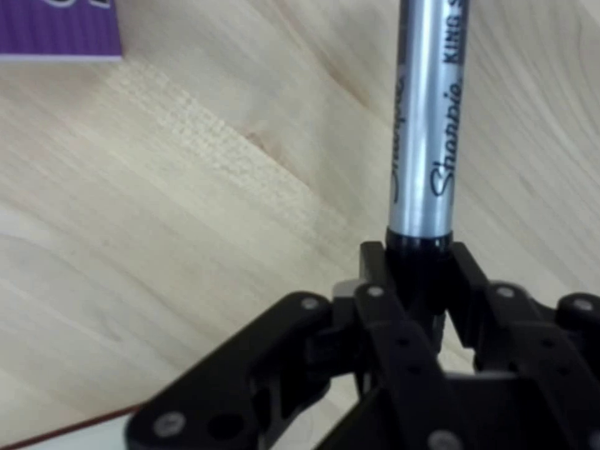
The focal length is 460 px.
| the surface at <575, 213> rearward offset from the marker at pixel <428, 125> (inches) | 2.5 |
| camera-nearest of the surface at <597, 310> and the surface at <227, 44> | surface at <597, 310> |
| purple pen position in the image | no purple pen in this image |
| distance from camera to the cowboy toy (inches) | no cowboy toy visible |
